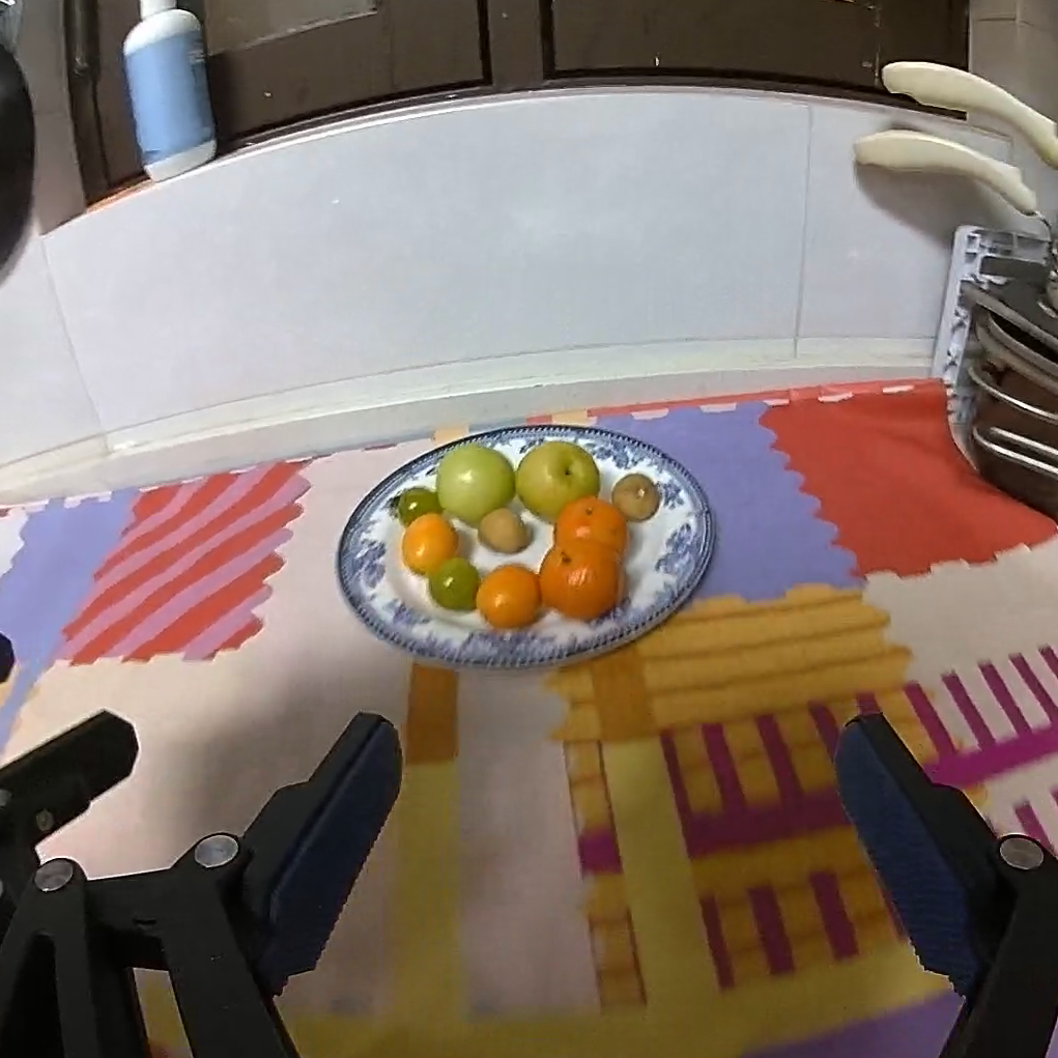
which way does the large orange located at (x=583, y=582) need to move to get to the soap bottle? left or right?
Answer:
left
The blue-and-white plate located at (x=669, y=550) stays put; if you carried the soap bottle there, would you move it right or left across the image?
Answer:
right
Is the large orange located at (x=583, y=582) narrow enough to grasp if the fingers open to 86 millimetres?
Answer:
yes
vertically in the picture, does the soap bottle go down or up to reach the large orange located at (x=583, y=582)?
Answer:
down
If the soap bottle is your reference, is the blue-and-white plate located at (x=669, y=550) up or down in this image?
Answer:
down
